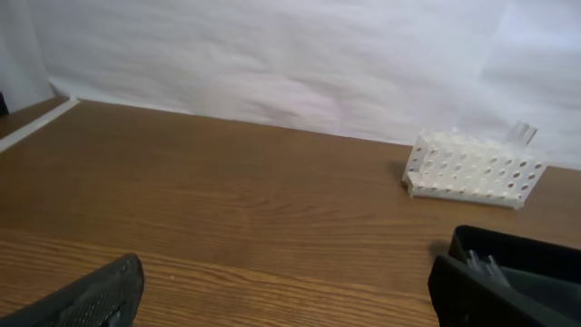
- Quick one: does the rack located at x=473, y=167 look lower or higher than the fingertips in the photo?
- higher
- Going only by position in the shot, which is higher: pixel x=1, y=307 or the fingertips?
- the fingertips
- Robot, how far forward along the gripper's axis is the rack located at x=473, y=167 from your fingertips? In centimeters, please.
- 33.4 cm
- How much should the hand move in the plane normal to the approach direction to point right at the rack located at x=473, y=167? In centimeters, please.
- 26.1 cm right; 12.5 cm down
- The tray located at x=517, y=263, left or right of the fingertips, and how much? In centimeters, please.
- 25.8 cm right
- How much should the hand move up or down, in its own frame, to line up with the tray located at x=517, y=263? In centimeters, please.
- 17.9 cm down
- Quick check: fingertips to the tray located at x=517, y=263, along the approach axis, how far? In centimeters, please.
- 19.6 cm
